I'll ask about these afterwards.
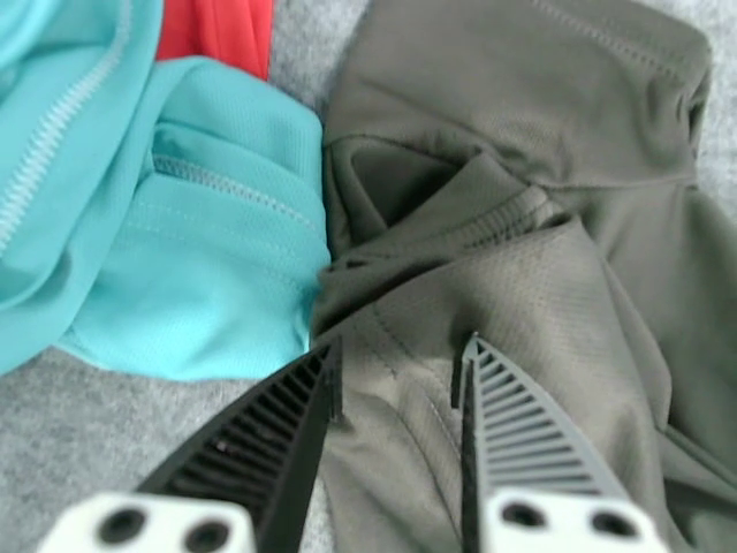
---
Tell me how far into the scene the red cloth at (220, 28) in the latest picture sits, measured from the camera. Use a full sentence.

The photo places the red cloth at (220, 28) in the latest picture at a depth of 6.1in.

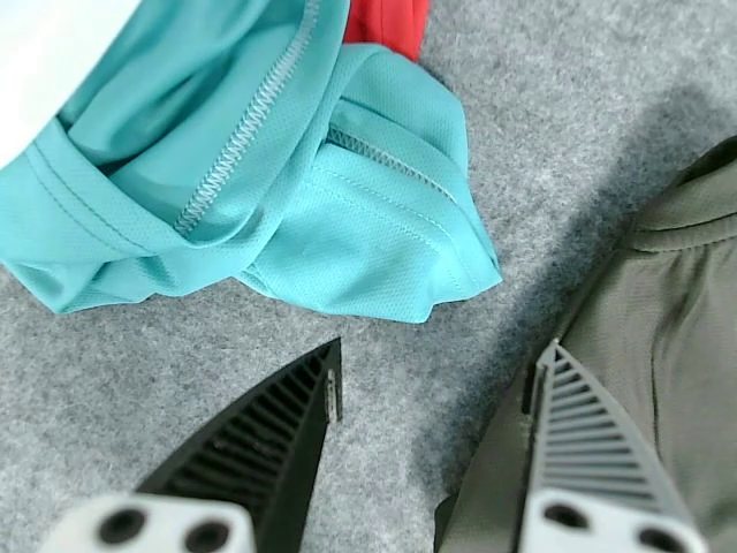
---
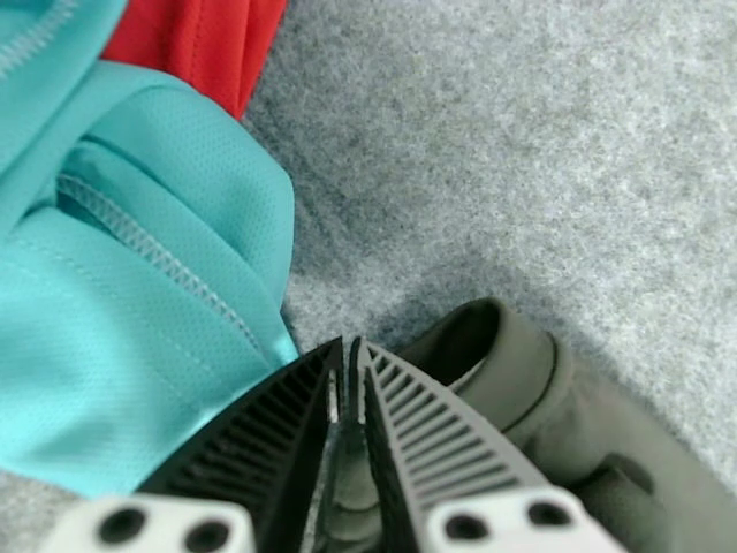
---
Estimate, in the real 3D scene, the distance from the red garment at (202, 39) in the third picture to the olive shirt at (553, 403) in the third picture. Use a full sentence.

The actual distance between the red garment at (202, 39) in the third picture and the olive shirt at (553, 403) in the third picture is close to 4.9in.

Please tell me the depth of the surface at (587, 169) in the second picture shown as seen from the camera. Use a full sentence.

Seen from the camera, the surface at (587, 169) in the second picture shown lies at a depth of 7.6in.

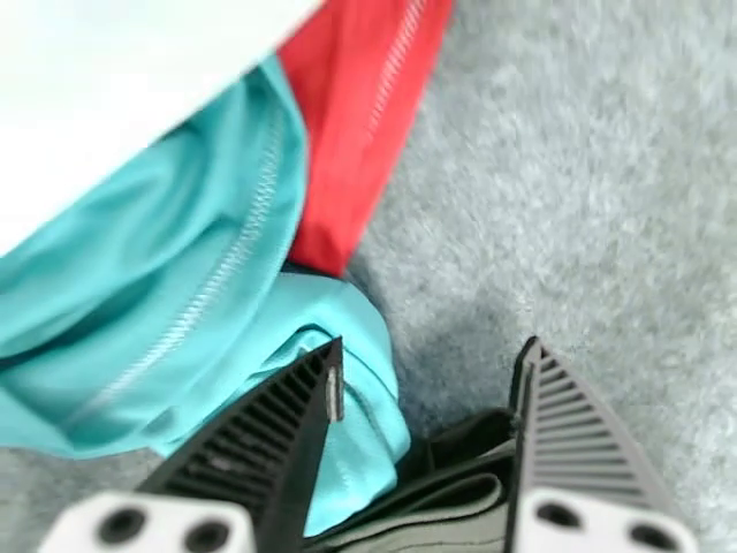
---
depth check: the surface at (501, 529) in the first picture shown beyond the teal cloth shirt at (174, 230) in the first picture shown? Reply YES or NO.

NO

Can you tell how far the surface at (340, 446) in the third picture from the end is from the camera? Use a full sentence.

The z-distance from the camera to the surface at (340, 446) in the third picture from the end is 7.9in.

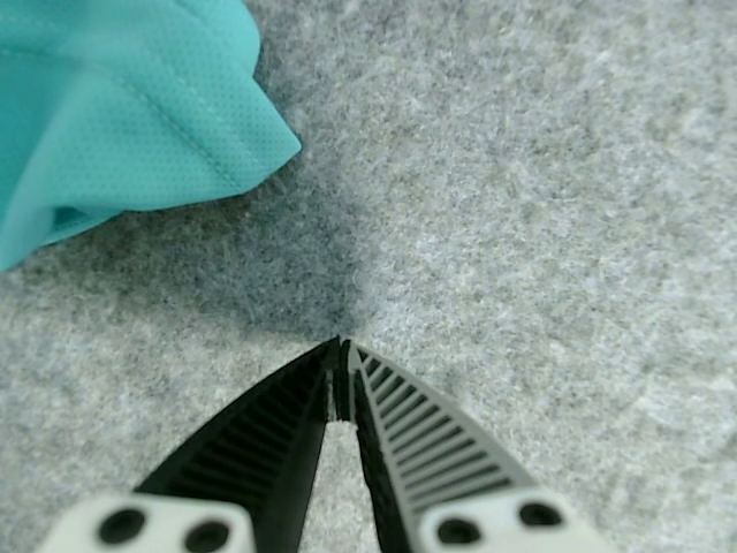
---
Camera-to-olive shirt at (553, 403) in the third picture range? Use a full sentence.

Measured from the camera, the olive shirt at (553, 403) in the third picture is 5.2in away.

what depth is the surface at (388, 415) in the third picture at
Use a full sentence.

The distance from the camera to the surface at (388, 415) in the third picture comes out to 3.9in.

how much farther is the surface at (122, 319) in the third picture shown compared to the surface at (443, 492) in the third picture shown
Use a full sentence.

From the viewpoint, the surface at (122, 319) in the third picture shown is farther than the surface at (443, 492) in the third picture shown by approximately 0.9in.

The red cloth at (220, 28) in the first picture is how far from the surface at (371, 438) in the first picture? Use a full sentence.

The direct distance between the surface at (371, 438) in the first picture and the red cloth at (220, 28) in the first picture works out to 5.0in.

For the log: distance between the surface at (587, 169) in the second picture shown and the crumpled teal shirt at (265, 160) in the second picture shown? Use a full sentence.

The actual distance between the surface at (587, 169) in the second picture shown and the crumpled teal shirt at (265, 160) in the second picture shown is close to 4.6in.

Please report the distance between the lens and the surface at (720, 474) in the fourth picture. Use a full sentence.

The z-distance from the camera to the surface at (720, 474) in the fourth picture is 8.5in.

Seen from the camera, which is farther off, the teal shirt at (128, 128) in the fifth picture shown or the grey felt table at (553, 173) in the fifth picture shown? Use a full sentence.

Of the teal shirt at (128, 128) in the fifth picture shown and the grey felt table at (553, 173) in the fifth picture shown, the camera is farther from the grey felt table.

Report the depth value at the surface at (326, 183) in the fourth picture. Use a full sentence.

The camera is separated from the surface at (326, 183) in the fourth picture by 6.3in.

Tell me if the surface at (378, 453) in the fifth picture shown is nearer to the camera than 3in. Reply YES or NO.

NO

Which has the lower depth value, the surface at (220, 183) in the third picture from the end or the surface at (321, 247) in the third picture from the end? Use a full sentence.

For the surface at (220, 183) in the third picture from the end versus the surface at (321, 247) in the third picture from the end, closer to the camera is the surface at (220, 183) in the third picture from the end.

